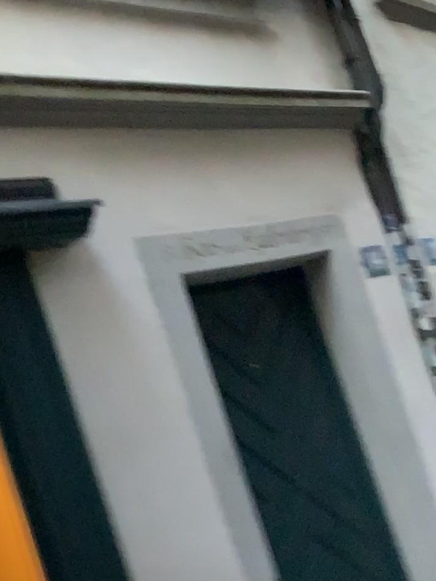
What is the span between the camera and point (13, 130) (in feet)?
11.7

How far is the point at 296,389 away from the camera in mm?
4625

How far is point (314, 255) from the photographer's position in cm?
480

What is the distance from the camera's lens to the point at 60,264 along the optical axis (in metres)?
3.52

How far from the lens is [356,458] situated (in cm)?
474

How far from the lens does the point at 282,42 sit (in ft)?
16.6

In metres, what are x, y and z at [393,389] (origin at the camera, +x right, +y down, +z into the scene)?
(0.85, 0.48, 4.79)

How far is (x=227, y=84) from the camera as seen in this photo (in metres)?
4.49

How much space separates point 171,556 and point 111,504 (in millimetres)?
318

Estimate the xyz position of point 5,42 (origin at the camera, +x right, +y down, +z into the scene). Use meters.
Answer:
(-0.78, -0.90, 3.69)

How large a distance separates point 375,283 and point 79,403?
2034 mm

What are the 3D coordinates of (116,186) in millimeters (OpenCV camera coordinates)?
(-393, -402, 3867)

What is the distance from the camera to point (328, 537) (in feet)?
14.8

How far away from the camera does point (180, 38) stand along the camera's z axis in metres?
4.46

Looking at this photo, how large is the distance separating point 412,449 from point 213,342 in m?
1.15
